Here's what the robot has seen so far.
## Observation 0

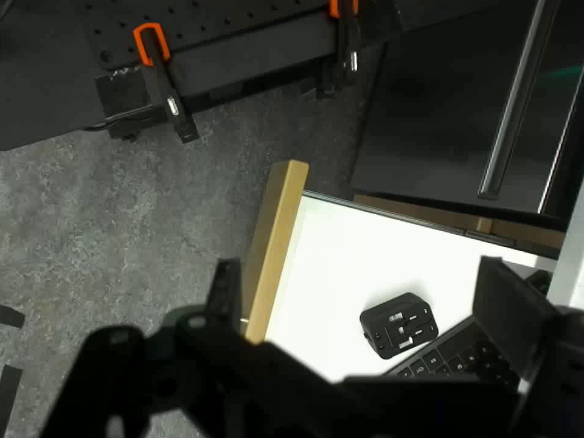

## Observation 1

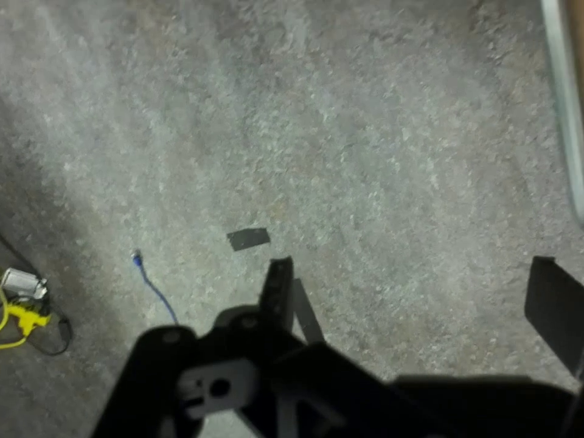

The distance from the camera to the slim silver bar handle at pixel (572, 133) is 13.3 centimeters.
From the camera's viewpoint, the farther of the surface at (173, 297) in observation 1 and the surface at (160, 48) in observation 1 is the surface at (173, 297) in observation 1.
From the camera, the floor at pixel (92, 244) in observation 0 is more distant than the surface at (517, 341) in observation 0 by 106.2 centimeters.
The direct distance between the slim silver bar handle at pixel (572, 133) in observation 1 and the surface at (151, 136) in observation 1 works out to 99.2 centimeters.
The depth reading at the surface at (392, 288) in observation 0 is 49.9 centimeters.
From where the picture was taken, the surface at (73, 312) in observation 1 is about 131.7 centimeters away.
